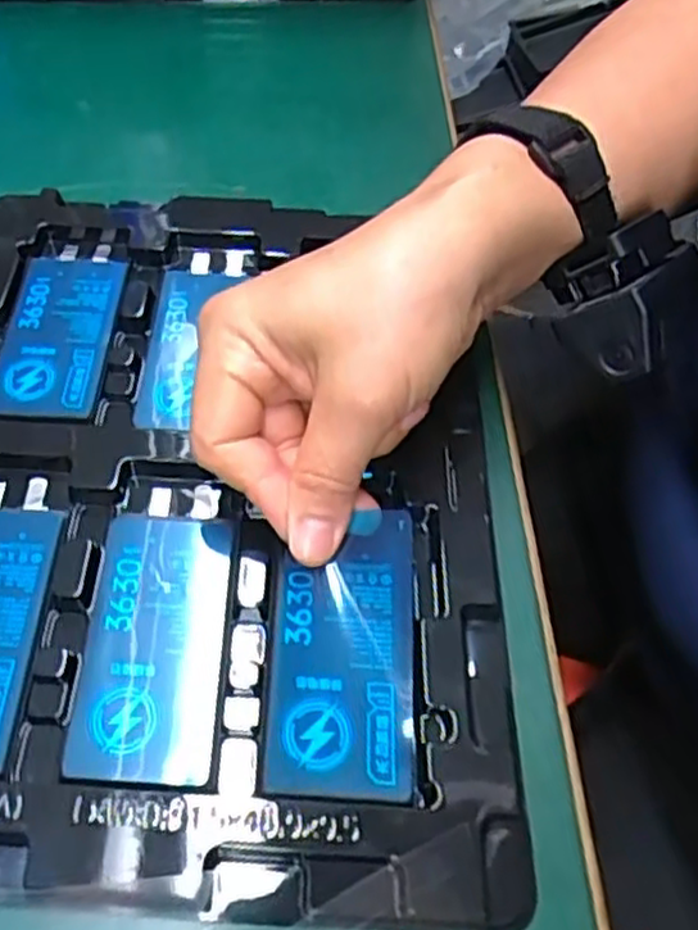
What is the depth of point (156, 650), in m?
0.26
